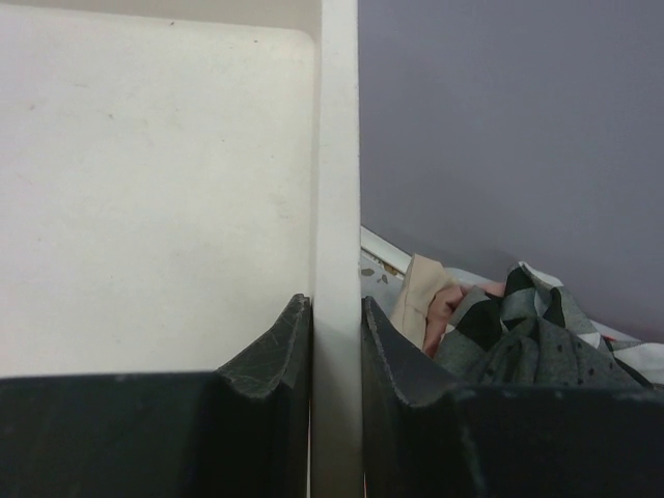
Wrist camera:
How far apart are the surface at (390, 46) and the surface at (542, 264) in real space, point to point?
0.222 meters
How far apart are the surface at (316, 412) and the surface at (425, 329) in real space, point to point?
0.210 meters
How far apart are the surface at (400, 371) and the surface at (421, 287) in real space, point to point?
0.226 meters
In this picture, how far from the camera is the surface at (491, 48)?
0.235 meters
the depth at the surface at (390, 46)?
0.270 meters
Work out how far the surface at (542, 264) is from the camera's viewpoint.
0.355 meters
Compare the depth of the surface at (421, 287) and the surface at (316, 412). Which is farther?
the surface at (421, 287)
Who is nearer to the camera, the surface at (400, 371) or the surface at (425, 329)?
the surface at (400, 371)
